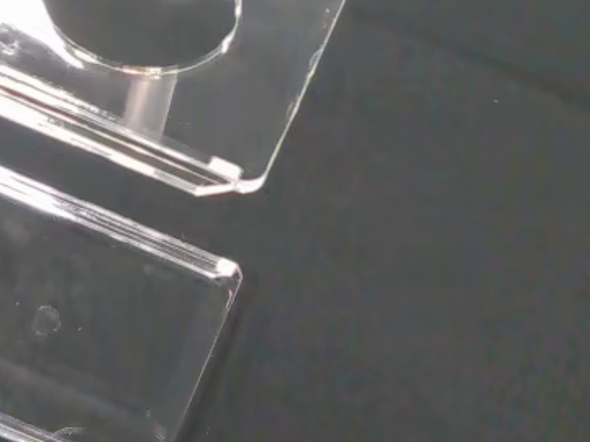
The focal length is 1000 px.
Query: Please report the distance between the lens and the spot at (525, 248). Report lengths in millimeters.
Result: Its depth is about 445 millimeters.
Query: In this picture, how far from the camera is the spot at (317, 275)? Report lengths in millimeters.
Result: The depth is 414 millimeters.
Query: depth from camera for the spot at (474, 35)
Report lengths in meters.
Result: Depth: 0.505 meters.
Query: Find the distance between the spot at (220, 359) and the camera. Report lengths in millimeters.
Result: That's 385 millimeters.
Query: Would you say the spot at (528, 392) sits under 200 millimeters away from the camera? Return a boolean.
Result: False
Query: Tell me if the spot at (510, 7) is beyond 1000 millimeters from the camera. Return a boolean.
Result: False
